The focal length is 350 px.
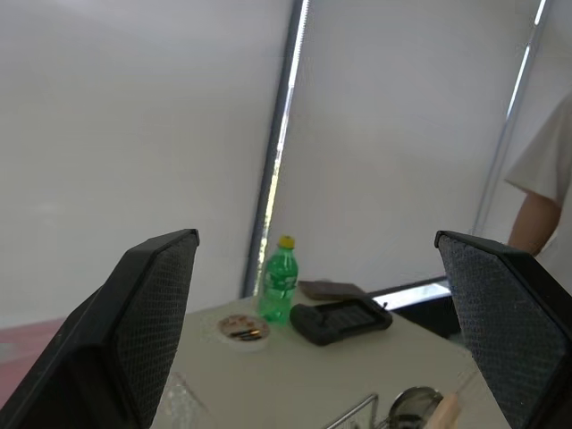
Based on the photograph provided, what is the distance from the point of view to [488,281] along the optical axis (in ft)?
0.26

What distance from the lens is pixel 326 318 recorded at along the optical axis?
654 millimetres

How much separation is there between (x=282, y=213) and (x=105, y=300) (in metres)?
0.97

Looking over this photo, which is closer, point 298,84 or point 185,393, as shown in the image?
point 185,393

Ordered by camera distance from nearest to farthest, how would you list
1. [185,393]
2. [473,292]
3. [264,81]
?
[473,292], [185,393], [264,81]

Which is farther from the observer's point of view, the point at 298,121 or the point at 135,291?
the point at 298,121

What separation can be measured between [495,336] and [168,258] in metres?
0.07

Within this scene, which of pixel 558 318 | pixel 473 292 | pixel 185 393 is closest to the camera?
pixel 558 318

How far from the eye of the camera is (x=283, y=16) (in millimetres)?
835

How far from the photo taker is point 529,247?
0.84 metres

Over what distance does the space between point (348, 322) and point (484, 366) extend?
62.1 cm

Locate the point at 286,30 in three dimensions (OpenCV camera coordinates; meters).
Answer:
(0.003, -0.444, 0.850)

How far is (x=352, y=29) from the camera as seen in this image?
0.93 meters

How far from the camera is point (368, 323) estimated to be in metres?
0.69

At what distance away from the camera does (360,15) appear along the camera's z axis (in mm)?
932

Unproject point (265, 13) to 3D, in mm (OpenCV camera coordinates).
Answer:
(-44, -458, 802)

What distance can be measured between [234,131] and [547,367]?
816 mm

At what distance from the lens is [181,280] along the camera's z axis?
0.09 metres

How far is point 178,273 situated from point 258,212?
0.89 meters

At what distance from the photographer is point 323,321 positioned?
634 mm

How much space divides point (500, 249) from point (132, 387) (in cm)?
8.1

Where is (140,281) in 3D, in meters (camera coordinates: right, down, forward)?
(-0.028, 0.013, 0.068)

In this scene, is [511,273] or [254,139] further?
[254,139]
